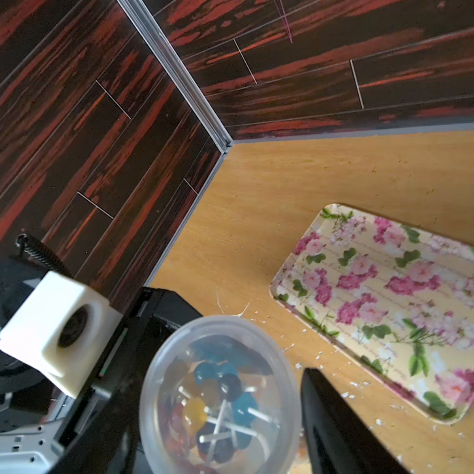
estimated depth of the flowered tray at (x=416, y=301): 0.375 m
L/R of the flowered tray w.r.t. gripper: right
